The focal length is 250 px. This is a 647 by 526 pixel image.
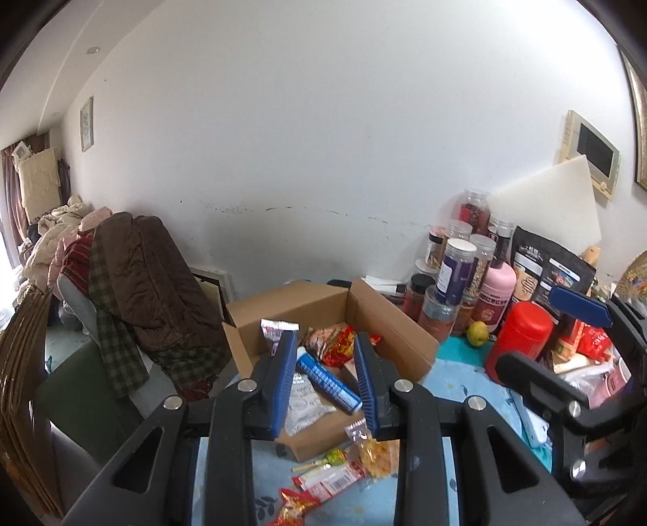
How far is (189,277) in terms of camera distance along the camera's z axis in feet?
2.651

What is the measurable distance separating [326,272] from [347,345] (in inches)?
13.37

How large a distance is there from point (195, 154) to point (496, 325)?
1.034 meters

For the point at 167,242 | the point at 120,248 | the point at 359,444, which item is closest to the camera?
the point at 359,444

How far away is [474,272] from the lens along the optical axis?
1.372ft

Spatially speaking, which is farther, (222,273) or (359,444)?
(222,273)

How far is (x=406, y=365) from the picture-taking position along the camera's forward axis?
384 mm

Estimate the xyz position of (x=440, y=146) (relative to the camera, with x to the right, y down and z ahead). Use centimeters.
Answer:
(26.8, -28.9, 46.3)

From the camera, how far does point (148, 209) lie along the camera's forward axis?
0.940m

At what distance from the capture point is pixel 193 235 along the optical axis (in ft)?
2.924

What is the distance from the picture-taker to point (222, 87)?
0.557 meters

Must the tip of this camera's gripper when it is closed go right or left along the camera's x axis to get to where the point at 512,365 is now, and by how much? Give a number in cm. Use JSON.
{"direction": "right", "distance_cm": 8.4}

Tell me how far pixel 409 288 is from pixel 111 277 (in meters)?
0.777

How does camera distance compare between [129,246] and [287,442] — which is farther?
[129,246]

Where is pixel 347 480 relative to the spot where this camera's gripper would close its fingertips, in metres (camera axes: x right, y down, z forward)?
(0.034, 0.243, 0.115)

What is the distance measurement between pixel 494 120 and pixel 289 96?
1.668 ft

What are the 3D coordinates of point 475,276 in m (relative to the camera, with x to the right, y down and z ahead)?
(0.300, 0.006, 0.421)

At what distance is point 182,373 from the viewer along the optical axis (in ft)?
2.162

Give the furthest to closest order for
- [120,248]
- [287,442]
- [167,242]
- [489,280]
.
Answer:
[167,242]
[120,248]
[489,280]
[287,442]

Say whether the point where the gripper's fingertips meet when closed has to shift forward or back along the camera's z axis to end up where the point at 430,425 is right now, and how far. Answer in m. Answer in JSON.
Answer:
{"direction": "back", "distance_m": 0.074}

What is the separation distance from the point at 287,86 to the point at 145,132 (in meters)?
0.723

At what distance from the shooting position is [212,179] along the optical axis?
0.731m

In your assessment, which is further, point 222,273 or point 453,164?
point 222,273

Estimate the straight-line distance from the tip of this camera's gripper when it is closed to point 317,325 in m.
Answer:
0.371

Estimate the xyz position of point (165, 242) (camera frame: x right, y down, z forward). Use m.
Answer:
(-0.535, -0.106, 0.718)

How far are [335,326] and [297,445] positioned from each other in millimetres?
301

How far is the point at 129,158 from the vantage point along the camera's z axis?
0.845 m
